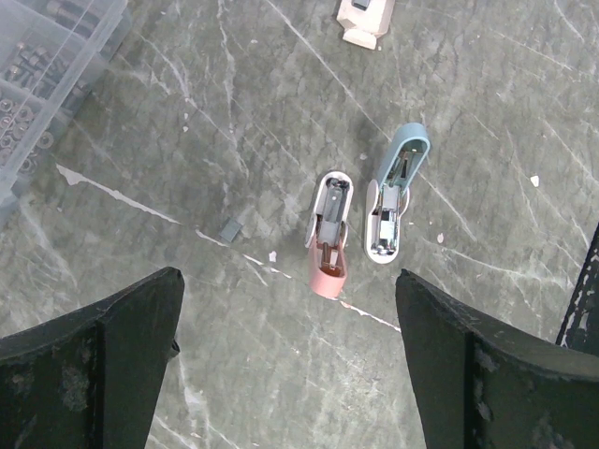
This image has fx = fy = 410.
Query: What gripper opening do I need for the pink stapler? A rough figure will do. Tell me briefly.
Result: Around 3 cm across.
